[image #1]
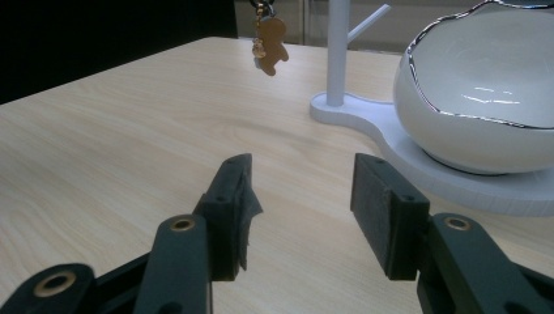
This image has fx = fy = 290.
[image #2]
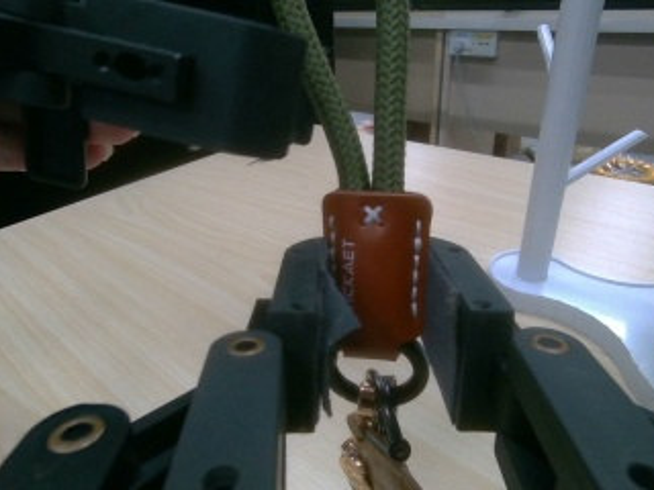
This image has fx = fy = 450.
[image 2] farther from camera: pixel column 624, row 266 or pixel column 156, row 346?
pixel column 624, row 266
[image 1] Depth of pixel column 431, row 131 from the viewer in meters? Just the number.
0.193
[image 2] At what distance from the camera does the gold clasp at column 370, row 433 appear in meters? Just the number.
0.094
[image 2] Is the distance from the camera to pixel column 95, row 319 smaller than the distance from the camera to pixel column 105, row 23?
No
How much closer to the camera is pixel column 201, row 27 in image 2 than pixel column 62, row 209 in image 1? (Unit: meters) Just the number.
0.157
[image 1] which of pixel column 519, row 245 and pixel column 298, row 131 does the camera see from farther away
pixel column 298, row 131
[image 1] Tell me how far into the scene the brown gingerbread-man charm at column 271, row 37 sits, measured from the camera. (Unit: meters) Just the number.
0.266
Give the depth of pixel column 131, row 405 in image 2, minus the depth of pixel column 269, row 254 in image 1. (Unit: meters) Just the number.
0.060
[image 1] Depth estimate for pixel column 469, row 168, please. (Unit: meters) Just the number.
0.205
